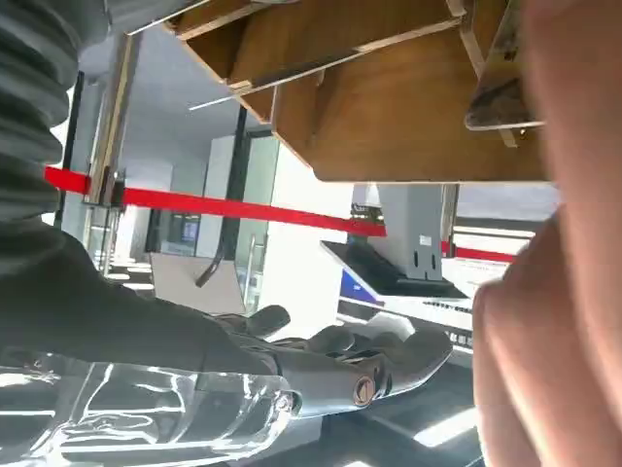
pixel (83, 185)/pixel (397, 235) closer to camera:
pixel (83, 185)
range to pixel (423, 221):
4 feet
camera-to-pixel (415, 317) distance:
25 feet
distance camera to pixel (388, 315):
27 feet
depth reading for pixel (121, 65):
3 feet
